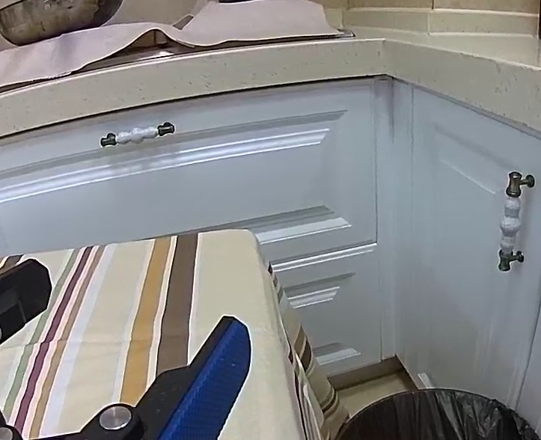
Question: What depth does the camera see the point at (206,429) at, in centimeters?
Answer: 9.7 centimeters.

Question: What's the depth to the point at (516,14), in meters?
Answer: 0.756 meters.

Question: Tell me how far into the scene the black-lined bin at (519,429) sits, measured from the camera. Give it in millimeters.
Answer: 489 millimeters.

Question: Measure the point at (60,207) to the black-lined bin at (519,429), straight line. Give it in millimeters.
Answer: 761 millimeters.

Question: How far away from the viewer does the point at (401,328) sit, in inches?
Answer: 36.3 inches.

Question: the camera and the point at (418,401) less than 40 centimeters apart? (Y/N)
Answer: N.

